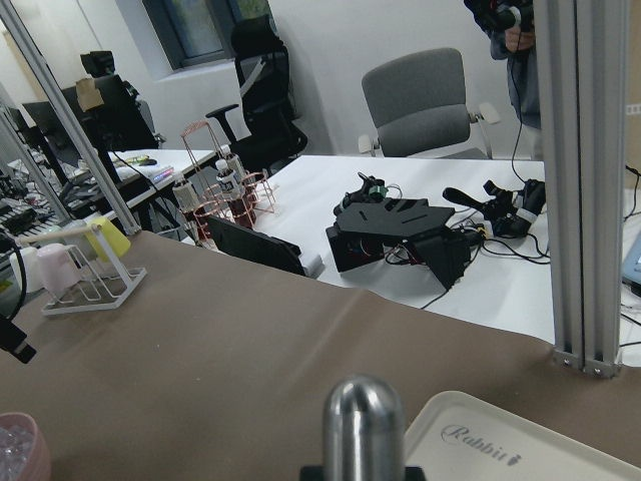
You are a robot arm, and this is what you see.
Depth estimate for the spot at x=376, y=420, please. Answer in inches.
4.8 in
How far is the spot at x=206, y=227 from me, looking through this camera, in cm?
131.6 cm
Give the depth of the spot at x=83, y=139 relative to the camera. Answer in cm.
120.2 cm
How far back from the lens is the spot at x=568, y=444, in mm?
481 mm
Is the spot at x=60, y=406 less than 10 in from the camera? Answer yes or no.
no
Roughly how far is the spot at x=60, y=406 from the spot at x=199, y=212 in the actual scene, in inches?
26.1 in
